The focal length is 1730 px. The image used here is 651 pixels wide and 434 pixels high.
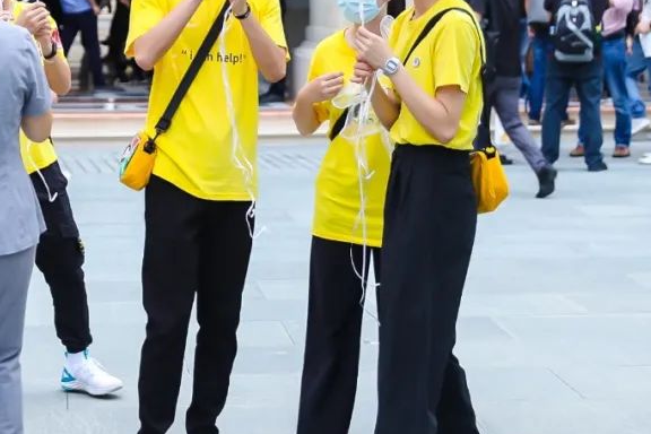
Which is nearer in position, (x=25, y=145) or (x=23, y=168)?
(x=23, y=168)

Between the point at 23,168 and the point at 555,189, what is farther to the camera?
the point at 555,189

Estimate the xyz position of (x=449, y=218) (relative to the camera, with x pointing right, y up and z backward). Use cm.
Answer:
(37, -1, -518)

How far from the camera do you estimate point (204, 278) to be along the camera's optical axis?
18.6 feet

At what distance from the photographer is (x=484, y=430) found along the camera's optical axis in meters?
6.38

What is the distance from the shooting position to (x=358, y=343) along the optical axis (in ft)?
19.4

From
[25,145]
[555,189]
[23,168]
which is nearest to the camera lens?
[23,168]

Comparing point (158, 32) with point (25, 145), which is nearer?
point (158, 32)

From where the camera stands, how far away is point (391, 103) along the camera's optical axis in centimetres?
527

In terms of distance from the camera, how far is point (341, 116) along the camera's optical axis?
5.77 meters

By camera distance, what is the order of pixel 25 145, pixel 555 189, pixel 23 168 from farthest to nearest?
1. pixel 555 189
2. pixel 25 145
3. pixel 23 168

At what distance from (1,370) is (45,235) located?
1484 mm

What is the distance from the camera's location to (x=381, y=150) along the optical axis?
18.8 feet

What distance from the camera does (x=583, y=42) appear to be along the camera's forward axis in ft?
43.9

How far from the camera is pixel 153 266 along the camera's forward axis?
5.54 m

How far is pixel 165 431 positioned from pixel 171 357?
0.88 ft

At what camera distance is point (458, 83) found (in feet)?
16.6

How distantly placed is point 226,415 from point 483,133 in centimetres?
209

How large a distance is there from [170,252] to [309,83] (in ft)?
2.30

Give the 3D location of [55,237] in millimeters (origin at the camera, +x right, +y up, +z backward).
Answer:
(-1023, -79, -6607)

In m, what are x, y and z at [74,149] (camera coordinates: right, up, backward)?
(-2.27, 0.61, -15.65)

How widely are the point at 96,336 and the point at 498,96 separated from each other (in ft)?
18.5

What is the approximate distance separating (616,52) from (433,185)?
9.70 metres
